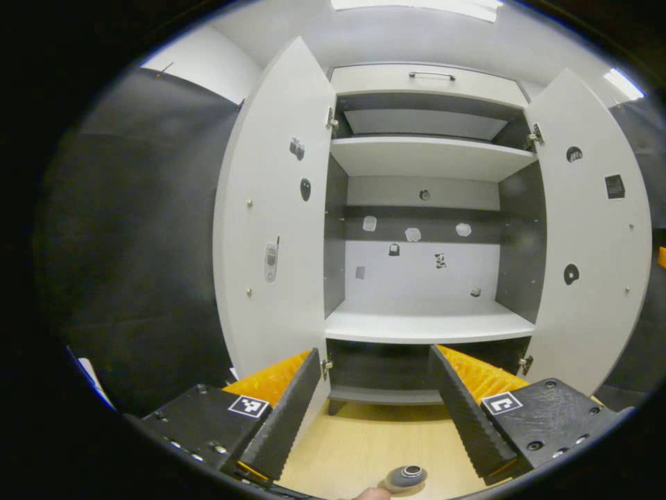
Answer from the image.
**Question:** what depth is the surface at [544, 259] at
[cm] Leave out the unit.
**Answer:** 28.3

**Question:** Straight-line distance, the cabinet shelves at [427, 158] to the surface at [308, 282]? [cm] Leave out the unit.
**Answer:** 40.3

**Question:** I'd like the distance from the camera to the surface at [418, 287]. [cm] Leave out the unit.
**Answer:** 59.5

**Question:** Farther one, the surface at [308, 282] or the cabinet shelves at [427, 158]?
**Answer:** cabinet shelves at [427, 158]

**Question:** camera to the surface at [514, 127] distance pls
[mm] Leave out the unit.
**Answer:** 335

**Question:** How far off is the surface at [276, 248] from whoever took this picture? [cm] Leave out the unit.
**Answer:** 25.3

